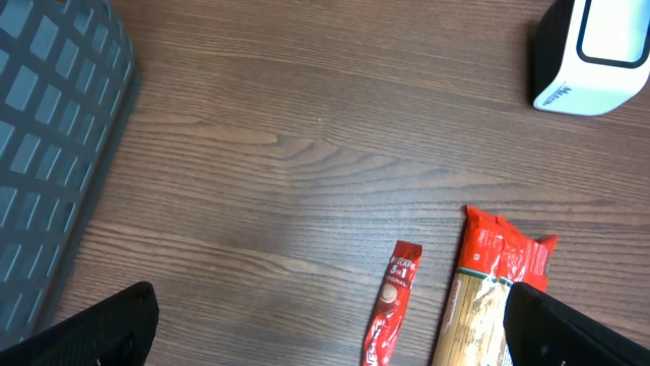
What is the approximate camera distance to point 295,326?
1.031 ft

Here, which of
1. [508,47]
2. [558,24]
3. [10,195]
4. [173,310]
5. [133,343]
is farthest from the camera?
[508,47]

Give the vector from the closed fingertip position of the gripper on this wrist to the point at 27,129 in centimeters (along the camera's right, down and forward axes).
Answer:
(-19.6, -7.0, 12.0)

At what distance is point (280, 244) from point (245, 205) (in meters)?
0.054

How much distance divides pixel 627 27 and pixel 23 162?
0.524m

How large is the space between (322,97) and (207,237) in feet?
0.629

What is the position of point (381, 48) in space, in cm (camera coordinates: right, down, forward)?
(6.4, -15.8, 38.4)

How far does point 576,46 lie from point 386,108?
0.192 metres

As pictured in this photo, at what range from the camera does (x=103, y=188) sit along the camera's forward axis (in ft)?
1.092

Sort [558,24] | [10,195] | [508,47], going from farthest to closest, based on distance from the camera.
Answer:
1. [508,47]
2. [558,24]
3. [10,195]

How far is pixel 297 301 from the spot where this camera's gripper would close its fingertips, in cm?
24.0

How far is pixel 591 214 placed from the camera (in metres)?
0.354

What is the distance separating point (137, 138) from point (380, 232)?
0.272 meters

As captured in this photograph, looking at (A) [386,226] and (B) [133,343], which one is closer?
(B) [133,343]

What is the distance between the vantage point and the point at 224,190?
33.9cm

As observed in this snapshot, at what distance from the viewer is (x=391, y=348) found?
1.010 feet

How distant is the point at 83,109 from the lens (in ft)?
0.865

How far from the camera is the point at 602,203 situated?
0.357 metres

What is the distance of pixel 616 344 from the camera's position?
6.1 cm

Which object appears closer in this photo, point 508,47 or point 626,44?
point 626,44

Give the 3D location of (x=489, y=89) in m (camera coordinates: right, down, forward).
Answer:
(0.188, -0.109, 0.380)

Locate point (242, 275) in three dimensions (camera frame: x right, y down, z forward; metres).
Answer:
(-0.083, 0.089, 0.322)

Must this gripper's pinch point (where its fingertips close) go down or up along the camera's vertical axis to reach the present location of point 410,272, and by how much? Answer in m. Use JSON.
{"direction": "down", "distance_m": 0.050}

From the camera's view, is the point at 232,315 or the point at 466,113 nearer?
the point at 232,315

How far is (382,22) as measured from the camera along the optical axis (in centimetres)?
39.2

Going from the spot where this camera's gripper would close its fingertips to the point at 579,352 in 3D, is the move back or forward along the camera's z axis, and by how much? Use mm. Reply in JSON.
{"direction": "back", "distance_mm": 32}

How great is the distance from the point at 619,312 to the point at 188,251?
43.9 centimetres
